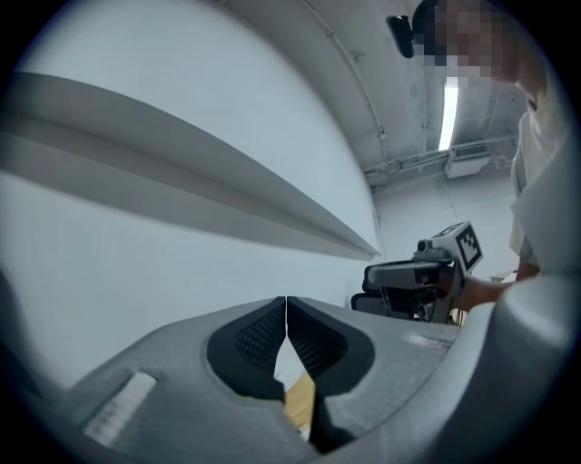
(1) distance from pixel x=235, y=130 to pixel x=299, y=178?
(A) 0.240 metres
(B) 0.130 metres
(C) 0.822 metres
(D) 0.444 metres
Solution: A
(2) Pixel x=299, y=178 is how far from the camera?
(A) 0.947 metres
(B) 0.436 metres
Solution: B
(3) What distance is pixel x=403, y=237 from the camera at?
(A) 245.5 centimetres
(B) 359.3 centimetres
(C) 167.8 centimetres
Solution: A
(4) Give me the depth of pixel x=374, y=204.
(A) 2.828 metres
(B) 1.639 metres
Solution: A
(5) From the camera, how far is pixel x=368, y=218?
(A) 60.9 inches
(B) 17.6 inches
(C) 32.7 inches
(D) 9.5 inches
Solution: A
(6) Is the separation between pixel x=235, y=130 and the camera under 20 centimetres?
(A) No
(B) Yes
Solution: A
